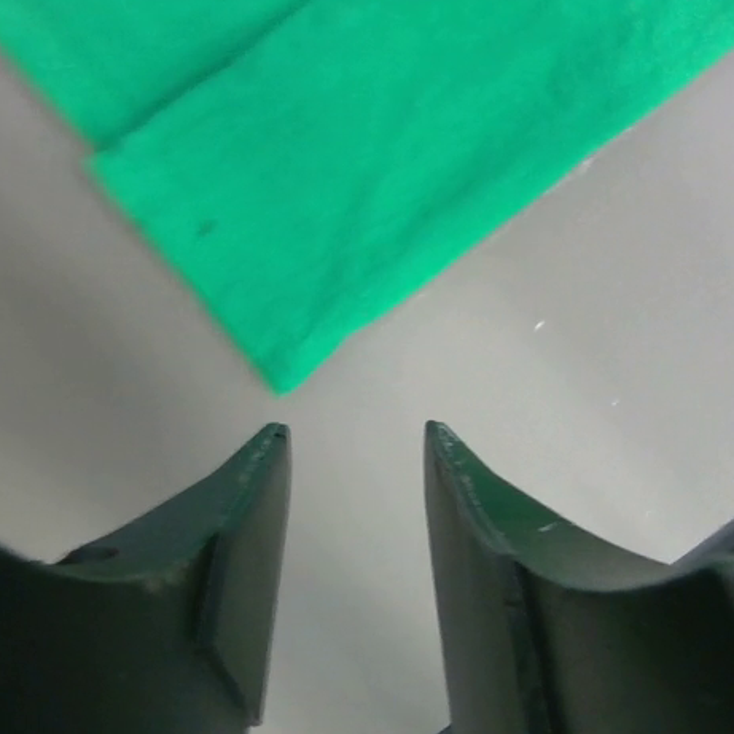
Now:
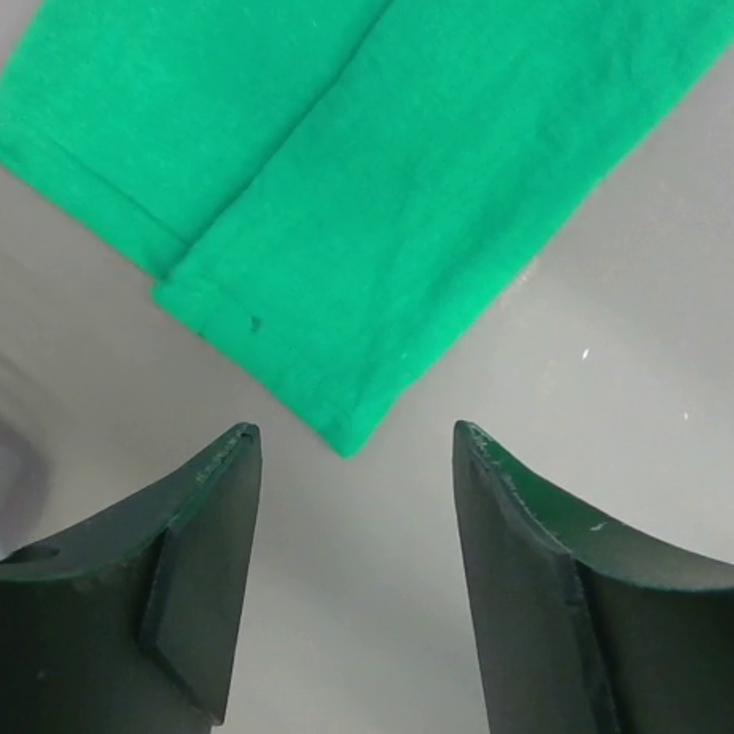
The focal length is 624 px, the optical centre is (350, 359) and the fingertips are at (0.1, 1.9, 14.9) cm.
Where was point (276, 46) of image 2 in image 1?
out of view
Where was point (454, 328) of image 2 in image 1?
[421, 273]
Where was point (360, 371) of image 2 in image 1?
[314, 301]
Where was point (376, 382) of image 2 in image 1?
[330, 316]
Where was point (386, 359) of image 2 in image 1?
[344, 292]
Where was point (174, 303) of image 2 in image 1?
[115, 180]
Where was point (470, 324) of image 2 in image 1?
[438, 272]
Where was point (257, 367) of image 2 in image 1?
[198, 275]
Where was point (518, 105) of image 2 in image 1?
[531, 50]
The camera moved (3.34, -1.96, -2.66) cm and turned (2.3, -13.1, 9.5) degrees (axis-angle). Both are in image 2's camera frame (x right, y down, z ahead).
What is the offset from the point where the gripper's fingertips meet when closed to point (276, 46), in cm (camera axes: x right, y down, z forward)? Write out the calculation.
Match in image 1: out of view, so can't triangulate
Estimated depth ≈ 23.6 cm
Right of the camera = (x - centre x) * depth / focal length = (276 - 350) * 23.6 / 624 = -2.8 cm
Down from the camera = (y - centre y) * depth / focal length = (46 - 359) * 23.6 / 624 = -11.8 cm
From the fingertips = (right, down, depth) - fingertips = (-2.8, -11.8, 23.6) - (0.1, 1.9, 14.9) = (-2.9, -13.7, 8.7) cm
Would closing now pinch that exact spot? no
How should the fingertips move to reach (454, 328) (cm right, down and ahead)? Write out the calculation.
Match in image 1: (421, 273)
Lens distortion: small
With the camera's turn undone = (421, 273) rotated by (-2.3, 13.1, -9.5) degrees = (556, 271)
Shift in x = 556 - 454 = 102 px
Pixels from centre = 556 - 350 = 206 px
Depth = (focal length * move right - pixels from centre * move ahead) / shift = (624 * 3.34 - 206 * (-2.66)) / 102 = (2084.16 - (-547.96)) / 102 = 2632.12 / 102 = 25.8 cm
Right of the camera = (x - centre x) * depth / focal length = (454 - 350) * 25.8 / 624 = 4.3 cm
Down from the camera = (y - centre y) * depth / focal length = (328 - 359) * 25.8 / 624 = -1.3 cm
From the fingertips = (right, down, depth) - fingertips = (4.3, -1.3, 25.8) - (0.1, 1.9, 14.9) = (4.2, -3.2, 10.9) cm
Would closing now pinch that exact spot? no
